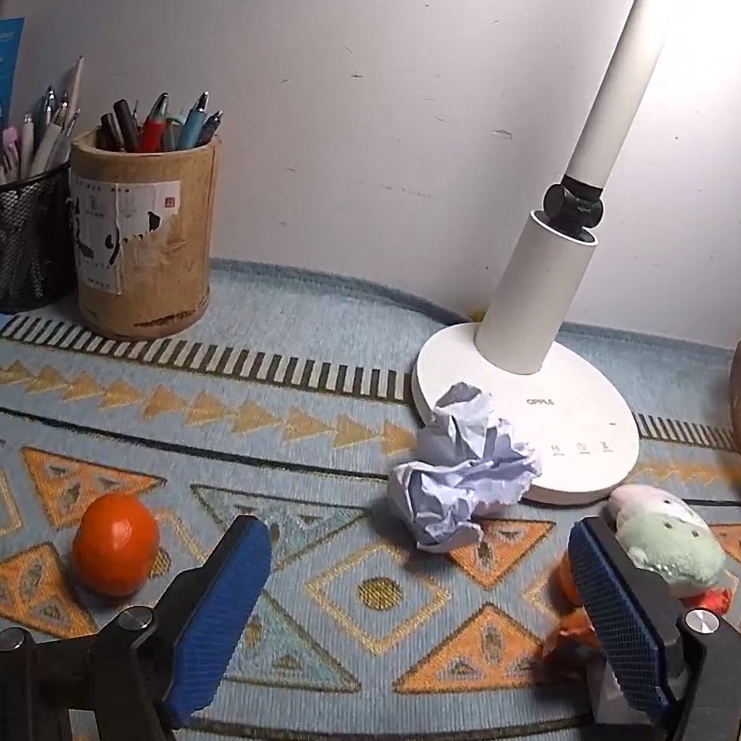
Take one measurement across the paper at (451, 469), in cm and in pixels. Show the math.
True span ≈ 4.9 cm
Edges: (418, 437), (493, 510)
Span in the image = √((493 - 418)² + (510 - 437)²) = 105 px
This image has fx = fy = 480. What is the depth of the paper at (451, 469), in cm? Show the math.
Depth = focal length · true span / span in the image = 480 · 4.9 / 105 = 22.4 cm
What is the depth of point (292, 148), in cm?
28.9
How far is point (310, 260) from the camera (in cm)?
34.6
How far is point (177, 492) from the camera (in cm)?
20.2
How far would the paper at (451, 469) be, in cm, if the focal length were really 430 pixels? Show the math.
Depth = focal length · true span / span in the image = 430 · 4.9 / 105 = 20.1 cm
